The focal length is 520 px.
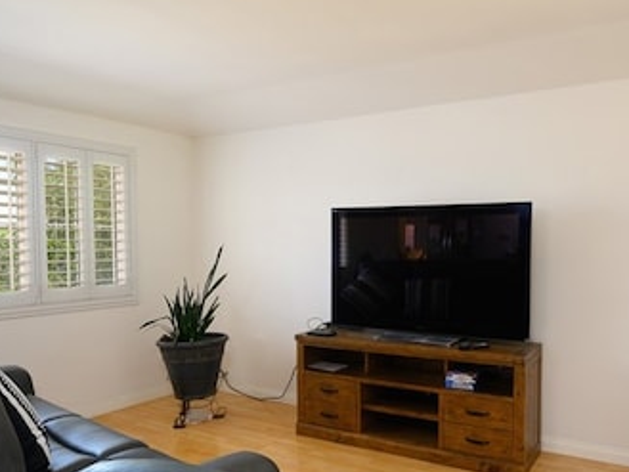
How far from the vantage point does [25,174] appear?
387 cm

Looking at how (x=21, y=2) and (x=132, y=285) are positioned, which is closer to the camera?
(x=21, y=2)

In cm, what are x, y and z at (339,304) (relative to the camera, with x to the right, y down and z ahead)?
(20, 51, 377)

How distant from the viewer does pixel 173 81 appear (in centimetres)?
371

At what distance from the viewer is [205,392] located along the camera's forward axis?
3.96m

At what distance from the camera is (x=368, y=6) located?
2533 millimetres

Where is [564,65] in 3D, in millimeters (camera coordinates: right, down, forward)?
(1451, -971, 2958)

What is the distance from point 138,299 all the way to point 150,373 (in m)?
0.66

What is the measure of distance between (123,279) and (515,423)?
3240mm

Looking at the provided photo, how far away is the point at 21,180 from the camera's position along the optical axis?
385 cm

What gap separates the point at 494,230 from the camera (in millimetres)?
3150

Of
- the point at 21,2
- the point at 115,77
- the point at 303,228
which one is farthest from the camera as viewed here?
the point at 303,228

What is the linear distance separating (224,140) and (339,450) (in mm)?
2859

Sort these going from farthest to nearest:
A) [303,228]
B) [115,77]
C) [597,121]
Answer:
[303,228] → [115,77] → [597,121]

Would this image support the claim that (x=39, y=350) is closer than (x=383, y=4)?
No

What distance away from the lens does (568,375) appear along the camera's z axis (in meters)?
3.10

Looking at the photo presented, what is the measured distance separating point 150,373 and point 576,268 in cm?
351

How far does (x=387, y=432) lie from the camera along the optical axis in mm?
3360

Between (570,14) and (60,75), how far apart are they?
305 cm

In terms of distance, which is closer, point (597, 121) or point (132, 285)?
point (597, 121)

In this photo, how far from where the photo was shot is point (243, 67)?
11.3 feet

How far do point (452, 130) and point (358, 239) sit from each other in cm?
99

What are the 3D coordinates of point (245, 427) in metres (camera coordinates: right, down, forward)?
(-0.49, 1.41, 3.79)
